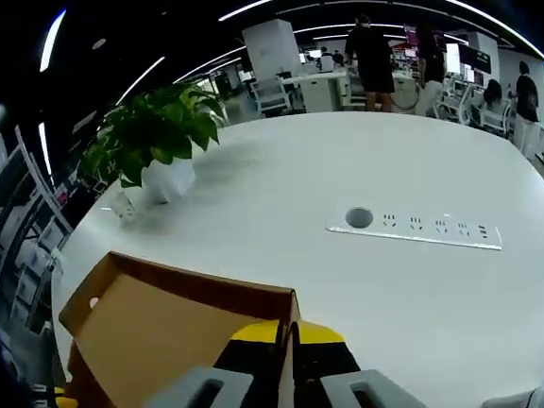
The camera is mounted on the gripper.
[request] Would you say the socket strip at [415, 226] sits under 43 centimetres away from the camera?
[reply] yes
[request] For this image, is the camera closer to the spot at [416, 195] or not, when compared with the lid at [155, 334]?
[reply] no
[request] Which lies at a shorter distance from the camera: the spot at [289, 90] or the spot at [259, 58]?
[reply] Looks like the spot at [289, 90].
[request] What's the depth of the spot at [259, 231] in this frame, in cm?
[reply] About 30.7 centimetres from the camera.
